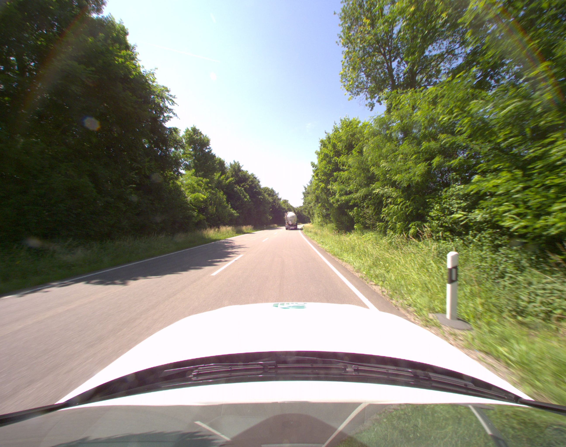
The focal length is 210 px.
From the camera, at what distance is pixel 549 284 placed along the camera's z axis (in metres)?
4.12

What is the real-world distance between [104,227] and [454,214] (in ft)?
56.0

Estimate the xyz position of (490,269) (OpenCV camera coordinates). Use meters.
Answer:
(5.13, 1.16, 5.32)

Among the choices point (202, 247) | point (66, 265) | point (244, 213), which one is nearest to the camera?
point (66, 265)

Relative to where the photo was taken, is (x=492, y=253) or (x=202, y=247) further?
(x=202, y=247)

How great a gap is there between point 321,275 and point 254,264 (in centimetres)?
287

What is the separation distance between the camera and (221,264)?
795 cm

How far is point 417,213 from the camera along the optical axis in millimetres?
9919

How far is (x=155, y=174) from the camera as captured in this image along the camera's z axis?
15861 millimetres

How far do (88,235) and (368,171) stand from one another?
1639 cm

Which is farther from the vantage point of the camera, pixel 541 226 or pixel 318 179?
pixel 318 179

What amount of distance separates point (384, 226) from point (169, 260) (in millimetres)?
11259

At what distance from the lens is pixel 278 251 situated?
1131 centimetres

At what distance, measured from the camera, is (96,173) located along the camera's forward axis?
488 inches

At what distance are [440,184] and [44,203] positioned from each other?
56.5ft

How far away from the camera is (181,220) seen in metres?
20.4

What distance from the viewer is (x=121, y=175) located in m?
13.2

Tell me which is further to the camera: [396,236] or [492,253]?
[396,236]

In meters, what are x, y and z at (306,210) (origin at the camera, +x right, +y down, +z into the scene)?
(6.32, -3.63, 69.17)

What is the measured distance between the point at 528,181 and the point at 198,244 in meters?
16.3

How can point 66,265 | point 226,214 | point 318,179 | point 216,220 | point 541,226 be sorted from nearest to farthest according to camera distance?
point 541,226
point 66,265
point 318,179
point 216,220
point 226,214

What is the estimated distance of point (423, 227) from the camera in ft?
30.4

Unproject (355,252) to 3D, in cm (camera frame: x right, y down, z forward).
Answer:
(329, 142, 1018)
